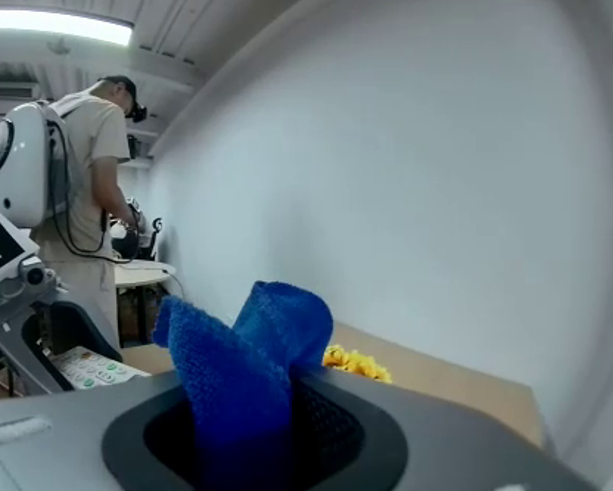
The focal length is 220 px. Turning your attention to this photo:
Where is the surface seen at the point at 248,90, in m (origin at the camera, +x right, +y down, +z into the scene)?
(-0.386, -1.144, 1.412)

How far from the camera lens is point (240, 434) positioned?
5.9 centimetres

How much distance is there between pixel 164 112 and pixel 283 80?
272.5cm

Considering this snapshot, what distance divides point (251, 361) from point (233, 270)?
157.3 centimetres

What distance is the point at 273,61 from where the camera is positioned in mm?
1237

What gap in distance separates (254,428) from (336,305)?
964 millimetres

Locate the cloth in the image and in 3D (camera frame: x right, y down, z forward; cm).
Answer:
(240,397), at (-1.9, 4.9, 6.0)

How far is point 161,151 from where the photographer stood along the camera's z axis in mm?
2975

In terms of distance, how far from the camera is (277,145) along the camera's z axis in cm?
123.3

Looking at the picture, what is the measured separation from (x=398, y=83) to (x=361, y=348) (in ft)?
3.371

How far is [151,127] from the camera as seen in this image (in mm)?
2807

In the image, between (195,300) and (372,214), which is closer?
(372,214)

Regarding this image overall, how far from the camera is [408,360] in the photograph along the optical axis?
0.680m

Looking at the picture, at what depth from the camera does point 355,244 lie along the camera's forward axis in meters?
0.939

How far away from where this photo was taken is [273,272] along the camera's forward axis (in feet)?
4.143

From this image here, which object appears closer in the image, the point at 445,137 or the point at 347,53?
the point at 445,137

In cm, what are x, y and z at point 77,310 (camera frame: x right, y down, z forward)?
(-22.7, 6.5, 14.6)
